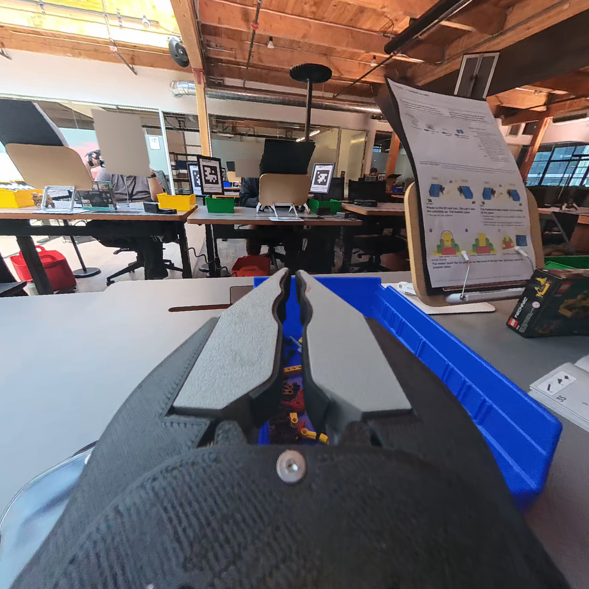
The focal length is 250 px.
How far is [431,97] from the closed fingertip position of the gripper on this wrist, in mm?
629

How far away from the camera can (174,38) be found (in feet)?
14.014

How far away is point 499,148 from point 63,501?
0.856 m

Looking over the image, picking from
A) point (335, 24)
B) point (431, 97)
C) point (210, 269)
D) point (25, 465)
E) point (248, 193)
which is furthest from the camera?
point (335, 24)

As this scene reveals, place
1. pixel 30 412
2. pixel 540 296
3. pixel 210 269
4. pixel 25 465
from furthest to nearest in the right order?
1. pixel 210 269
2. pixel 540 296
3. pixel 30 412
4. pixel 25 465

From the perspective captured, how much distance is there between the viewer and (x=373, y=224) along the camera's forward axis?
2096mm

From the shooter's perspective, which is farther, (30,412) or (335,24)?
(335,24)

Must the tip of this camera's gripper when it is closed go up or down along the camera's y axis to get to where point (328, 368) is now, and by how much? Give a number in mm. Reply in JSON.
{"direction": "down", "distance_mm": 38}

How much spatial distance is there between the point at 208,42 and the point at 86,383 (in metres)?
6.943

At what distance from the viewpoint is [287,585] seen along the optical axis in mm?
37

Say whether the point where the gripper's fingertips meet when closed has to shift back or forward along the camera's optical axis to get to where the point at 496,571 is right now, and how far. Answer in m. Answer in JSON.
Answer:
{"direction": "back", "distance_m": 0.114}

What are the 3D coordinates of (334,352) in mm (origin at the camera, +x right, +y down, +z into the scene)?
(13, 19, 81)

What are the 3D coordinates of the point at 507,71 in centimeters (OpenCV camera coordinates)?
(340.7, -356.8, 394.6)

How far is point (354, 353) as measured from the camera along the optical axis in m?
0.080

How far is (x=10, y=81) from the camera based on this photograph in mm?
4836

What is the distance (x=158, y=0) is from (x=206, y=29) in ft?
3.092

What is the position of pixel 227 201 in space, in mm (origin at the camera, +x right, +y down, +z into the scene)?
(-492, -684, 1821)

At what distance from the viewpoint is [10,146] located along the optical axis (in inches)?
50.93

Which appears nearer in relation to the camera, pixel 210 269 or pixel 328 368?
pixel 328 368

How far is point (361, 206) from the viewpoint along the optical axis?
2067 mm

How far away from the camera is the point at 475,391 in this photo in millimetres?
229

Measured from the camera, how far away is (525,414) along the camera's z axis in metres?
0.188

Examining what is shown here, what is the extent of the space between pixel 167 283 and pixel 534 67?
5955mm

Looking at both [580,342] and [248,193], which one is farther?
[248,193]

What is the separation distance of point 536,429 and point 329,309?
0.204 meters

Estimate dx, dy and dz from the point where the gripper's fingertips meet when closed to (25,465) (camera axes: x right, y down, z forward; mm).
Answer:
(-242, 168, 69)

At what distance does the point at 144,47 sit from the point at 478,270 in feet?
23.476
